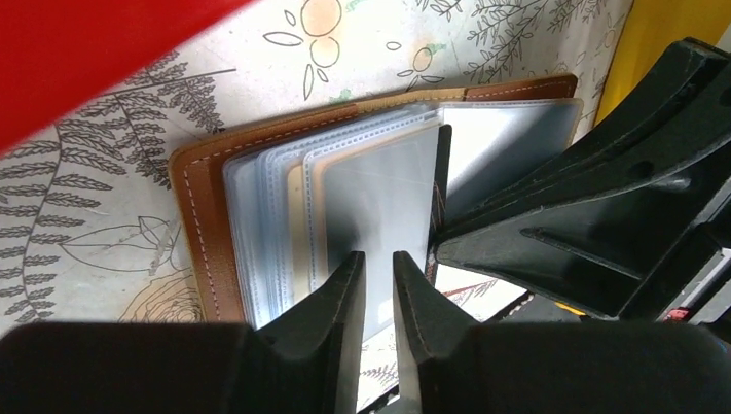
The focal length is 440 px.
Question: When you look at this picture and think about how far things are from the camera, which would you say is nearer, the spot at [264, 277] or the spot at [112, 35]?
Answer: The spot at [112, 35] is nearer.

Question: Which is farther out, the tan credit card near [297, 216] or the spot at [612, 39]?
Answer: My answer is the spot at [612, 39].

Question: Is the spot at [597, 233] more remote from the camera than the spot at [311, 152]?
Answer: yes

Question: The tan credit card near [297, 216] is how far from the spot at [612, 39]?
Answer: Estimated: 19.3 cm.

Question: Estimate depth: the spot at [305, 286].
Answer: That's 15.1 cm.

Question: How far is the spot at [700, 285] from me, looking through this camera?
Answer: That's 15.1 cm.

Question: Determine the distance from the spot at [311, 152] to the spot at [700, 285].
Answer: About 14.4 cm.

